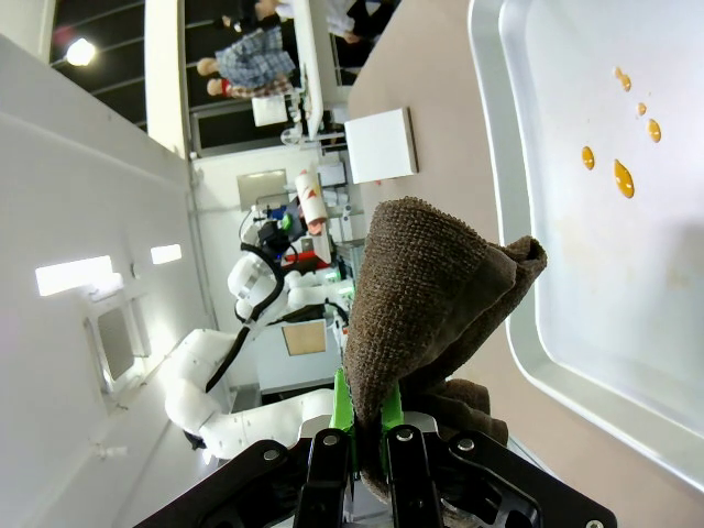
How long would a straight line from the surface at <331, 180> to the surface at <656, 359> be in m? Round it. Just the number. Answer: 5.8
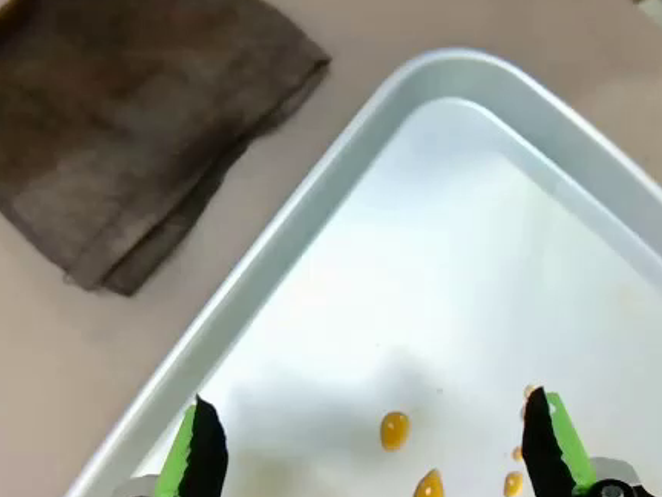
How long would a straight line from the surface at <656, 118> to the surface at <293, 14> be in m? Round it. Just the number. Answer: 0.2
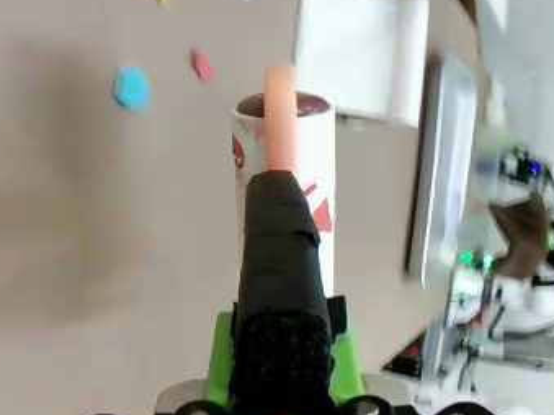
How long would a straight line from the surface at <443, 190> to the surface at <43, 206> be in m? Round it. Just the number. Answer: 0.9
